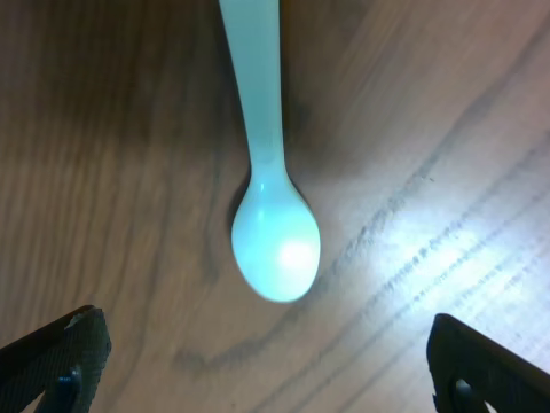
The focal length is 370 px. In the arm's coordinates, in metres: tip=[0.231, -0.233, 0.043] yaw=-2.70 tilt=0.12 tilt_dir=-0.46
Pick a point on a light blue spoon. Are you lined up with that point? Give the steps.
Light blue spoon: pixel (274, 225)
Going straight down, the gripper lands at: (272, 254)
Gap right in the picture ≈ 0.000 m
Gap up in the picture ≈ 0.012 m
Picture right, in the arm's axes = (cos(yaw), sin(yaw)) = (cos(-2.70), sin(-2.70)) = (-0.904, -0.427)
Picture up, in the arm's axes = (-sin(yaw), cos(yaw)) = (0.427, -0.904)
Move = gap right × picture right + gap up × picture up = 0.000 × (-0.904, -0.427) + 0.012 × (0.427, -0.904) = (0.005, -0.011) m
Goal = tip + move = (0.231, -0.233) + (0.005, -0.011) = (0.236, -0.244) m
Distance to move = √(0.005² + (-0.011)²) = 0.012 m
Lined up (within 0.02 m)? 0.012 < 0.02, so yes
